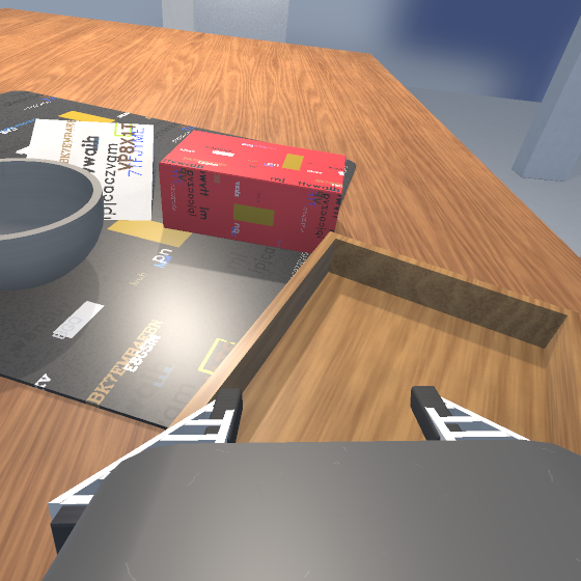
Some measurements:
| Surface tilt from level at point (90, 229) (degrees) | 83 |
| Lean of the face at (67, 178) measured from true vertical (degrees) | 4 |
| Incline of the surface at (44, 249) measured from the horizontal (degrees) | 85 |
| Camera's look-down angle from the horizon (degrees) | 38 |
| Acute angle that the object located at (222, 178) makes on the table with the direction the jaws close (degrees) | 8 |
